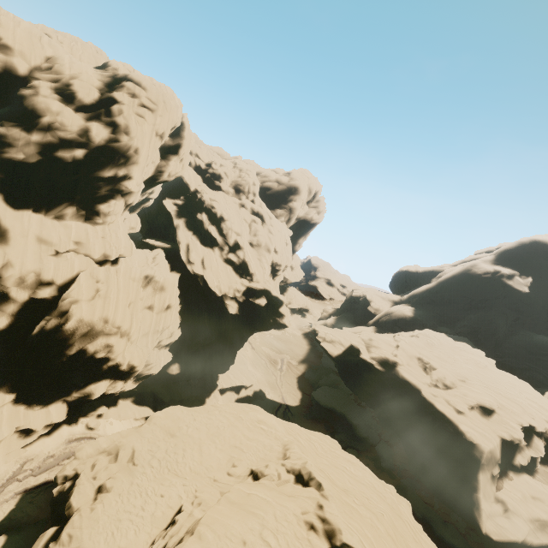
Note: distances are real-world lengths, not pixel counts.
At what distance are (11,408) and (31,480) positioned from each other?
627 centimetres

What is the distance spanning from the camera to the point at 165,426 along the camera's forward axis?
930 inches

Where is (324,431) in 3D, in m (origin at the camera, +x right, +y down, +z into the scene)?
(9.24, 28.51, 49.72)

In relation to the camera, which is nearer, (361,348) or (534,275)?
(361,348)

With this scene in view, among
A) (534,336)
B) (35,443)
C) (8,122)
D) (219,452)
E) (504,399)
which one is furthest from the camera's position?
(534,336)

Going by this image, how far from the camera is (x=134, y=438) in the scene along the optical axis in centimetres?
2188

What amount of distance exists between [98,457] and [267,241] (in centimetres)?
4002

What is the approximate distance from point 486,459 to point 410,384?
437 inches

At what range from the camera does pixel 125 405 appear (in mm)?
36250

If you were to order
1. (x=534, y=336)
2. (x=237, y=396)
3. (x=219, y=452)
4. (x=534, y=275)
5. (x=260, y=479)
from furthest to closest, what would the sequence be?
(x=534, y=275) > (x=534, y=336) > (x=237, y=396) > (x=219, y=452) > (x=260, y=479)

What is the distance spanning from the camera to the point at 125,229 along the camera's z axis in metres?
32.6

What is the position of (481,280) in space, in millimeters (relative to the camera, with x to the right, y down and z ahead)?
(49874, 1542, 65812)

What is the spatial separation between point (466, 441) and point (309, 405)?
1178 inches

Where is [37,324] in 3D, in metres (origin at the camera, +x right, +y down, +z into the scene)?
(-20.32, 4.30, 23.52)

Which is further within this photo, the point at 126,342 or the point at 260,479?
the point at 126,342

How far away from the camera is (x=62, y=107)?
2516 cm

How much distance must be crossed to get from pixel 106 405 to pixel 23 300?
17728mm

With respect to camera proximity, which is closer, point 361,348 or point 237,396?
point 361,348

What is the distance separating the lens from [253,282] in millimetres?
46688

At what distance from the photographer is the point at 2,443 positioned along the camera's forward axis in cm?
2303

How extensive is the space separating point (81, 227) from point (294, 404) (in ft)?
165

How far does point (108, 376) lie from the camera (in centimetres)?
2964

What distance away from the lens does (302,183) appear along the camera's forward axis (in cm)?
7456
